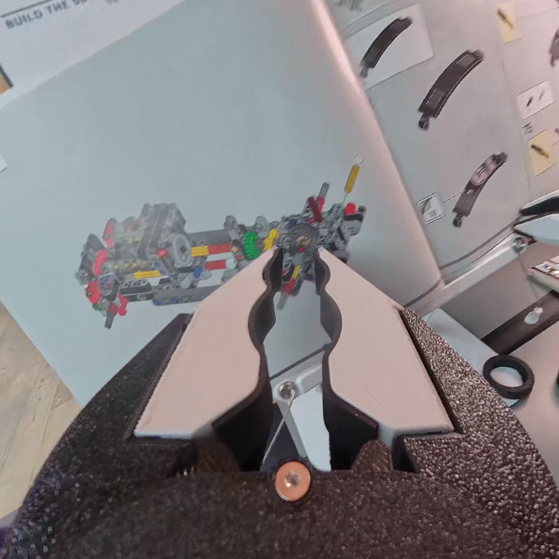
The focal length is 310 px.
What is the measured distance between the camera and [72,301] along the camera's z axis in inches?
7.07

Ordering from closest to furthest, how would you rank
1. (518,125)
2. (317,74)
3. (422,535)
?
(422,535)
(317,74)
(518,125)

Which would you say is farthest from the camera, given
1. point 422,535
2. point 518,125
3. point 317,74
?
point 518,125

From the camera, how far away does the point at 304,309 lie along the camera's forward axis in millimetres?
181

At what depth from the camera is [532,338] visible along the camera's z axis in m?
0.311

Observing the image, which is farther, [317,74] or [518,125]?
[518,125]

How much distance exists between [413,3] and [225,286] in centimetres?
20.0

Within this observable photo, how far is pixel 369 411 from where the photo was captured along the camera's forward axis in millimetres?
65

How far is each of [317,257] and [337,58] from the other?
0.374 feet

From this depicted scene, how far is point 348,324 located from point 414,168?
14.0cm

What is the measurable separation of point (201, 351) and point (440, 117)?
19.7cm

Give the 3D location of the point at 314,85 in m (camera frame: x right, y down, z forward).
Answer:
(0.019, -0.101, 0.162)

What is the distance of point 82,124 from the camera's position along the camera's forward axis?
162 mm

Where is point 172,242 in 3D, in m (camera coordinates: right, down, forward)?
(-0.057, -0.020, 0.174)

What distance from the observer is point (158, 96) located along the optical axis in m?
0.160

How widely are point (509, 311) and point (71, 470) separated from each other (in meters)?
0.426

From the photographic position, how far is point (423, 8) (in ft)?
0.577

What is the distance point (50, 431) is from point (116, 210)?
181.4 cm

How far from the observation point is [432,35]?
17.8cm

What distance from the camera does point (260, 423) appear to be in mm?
72

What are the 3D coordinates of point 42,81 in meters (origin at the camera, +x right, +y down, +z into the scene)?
(-0.112, -0.095, 0.161)

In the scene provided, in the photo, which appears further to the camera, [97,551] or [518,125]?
[518,125]
